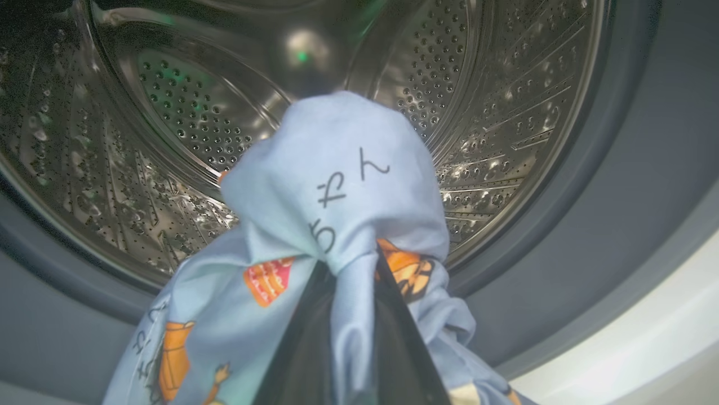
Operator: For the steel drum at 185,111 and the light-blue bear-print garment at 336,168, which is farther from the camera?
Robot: the steel drum
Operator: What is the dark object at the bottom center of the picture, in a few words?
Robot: The gripper's dark fingers
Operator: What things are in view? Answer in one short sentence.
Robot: A dark gripper holds a light-blue printed cloth in front of a washing machine's metal drum.
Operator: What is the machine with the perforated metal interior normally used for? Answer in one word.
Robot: Laundry
